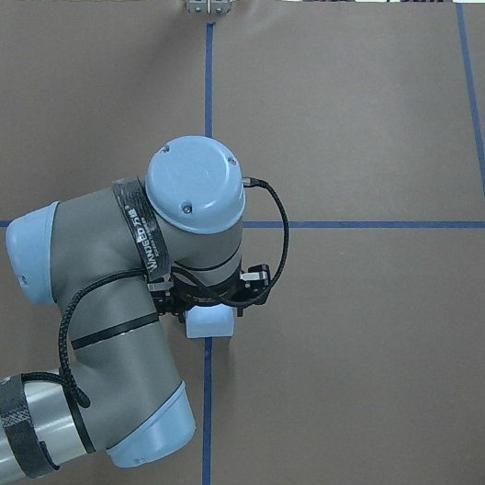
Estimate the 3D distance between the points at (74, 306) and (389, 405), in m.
0.480
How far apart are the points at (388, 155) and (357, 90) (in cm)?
12.2
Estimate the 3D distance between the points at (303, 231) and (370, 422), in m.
0.276
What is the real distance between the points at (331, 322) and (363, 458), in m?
0.179
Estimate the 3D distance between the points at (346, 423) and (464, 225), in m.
0.333
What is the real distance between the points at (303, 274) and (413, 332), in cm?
16.4
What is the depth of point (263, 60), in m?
1.005
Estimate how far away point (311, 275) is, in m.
0.871
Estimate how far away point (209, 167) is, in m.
0.492
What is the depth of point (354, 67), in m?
0.995
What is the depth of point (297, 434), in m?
0.795
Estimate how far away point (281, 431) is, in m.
0.798
